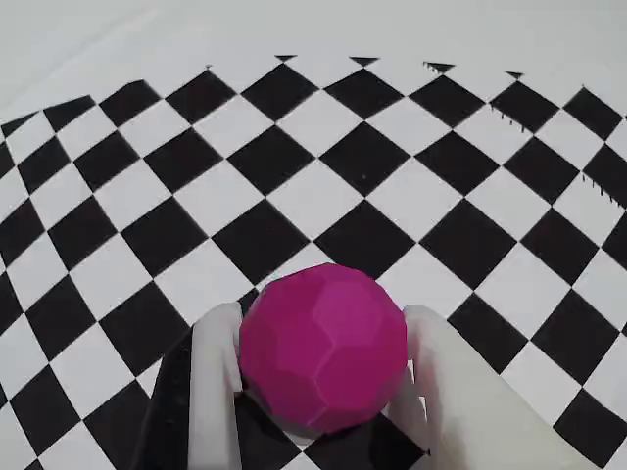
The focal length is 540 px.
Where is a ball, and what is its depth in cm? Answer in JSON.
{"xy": [323, 333], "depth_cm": 9.8}
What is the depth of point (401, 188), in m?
0.154
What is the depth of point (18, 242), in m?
0.142
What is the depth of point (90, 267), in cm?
13.8
